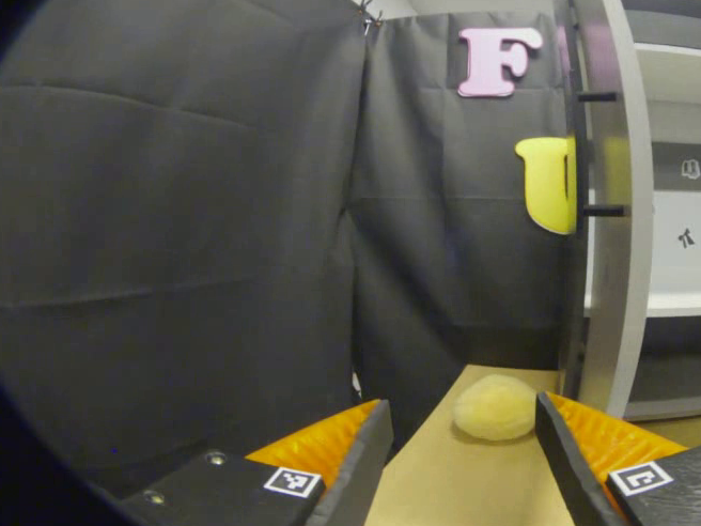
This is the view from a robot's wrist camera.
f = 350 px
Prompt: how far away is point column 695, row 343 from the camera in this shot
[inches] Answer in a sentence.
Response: Looking through the camera, point column 695, row 343 is about 18 inches away.

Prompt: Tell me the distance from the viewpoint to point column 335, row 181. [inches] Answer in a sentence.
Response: The distance between the lens and point column 335, row 181 is 39 inches.

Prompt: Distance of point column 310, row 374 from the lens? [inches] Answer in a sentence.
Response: Seen from the camera, point column 310, row 374 lies at a depth of 36 inches.

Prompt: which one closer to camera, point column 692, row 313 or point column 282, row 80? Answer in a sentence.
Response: Between point column 282, row 80 and point column 692, row 313, the nearer to the camera turns out to be point column 692, row 313.

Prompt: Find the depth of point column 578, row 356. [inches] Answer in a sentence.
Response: Point column 578, row 356 is at a depth of 16 inches.

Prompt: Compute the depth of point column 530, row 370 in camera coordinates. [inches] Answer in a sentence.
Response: Point column 530, row 370 is at a depth of 35 inches.

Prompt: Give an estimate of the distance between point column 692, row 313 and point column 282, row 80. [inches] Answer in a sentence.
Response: The actual distance between point column 692, row 313 and point column 282, row 80 is close to 42 inches.

